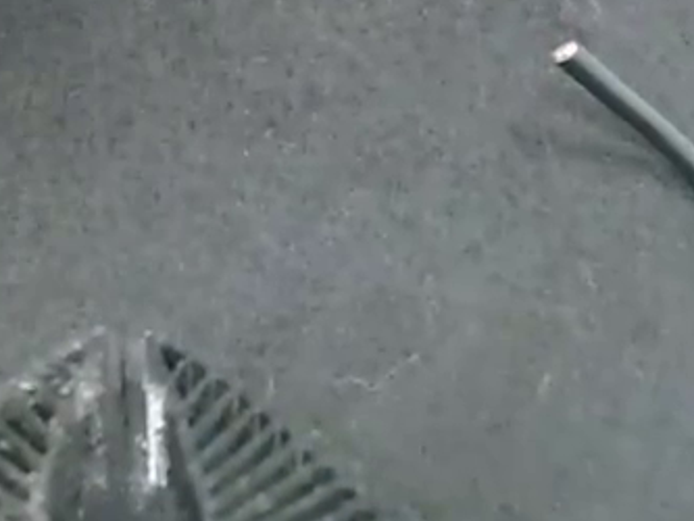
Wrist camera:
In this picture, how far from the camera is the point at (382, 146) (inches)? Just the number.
7.0

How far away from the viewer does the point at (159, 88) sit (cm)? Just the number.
15.9

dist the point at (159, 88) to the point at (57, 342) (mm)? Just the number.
47

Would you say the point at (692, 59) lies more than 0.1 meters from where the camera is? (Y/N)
Y.

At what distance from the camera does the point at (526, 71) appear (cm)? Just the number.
19.4

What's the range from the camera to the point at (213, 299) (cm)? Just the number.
16.0

